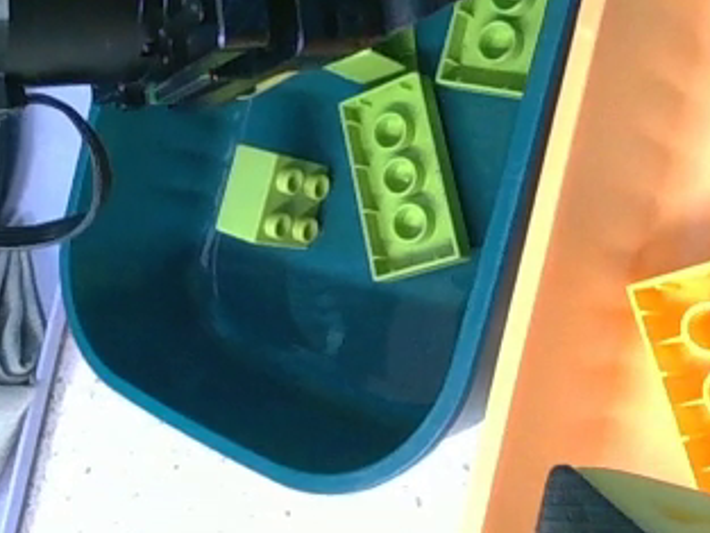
pixel <654, 7> distance to camera: 23.0 cm
pixel <39, 107> distance to camera: 42.2 cm
pixel <699, 268> distance to camera: 23.6 cm
pixel <581, 427> distance to camera: 25.1 cm
pixel <570, 520> distance to camera: 9.2 cm
pixel <627, 261> distance to camera: 25.2 cm
pixel <620, 166> range from camera: 23.7 cm
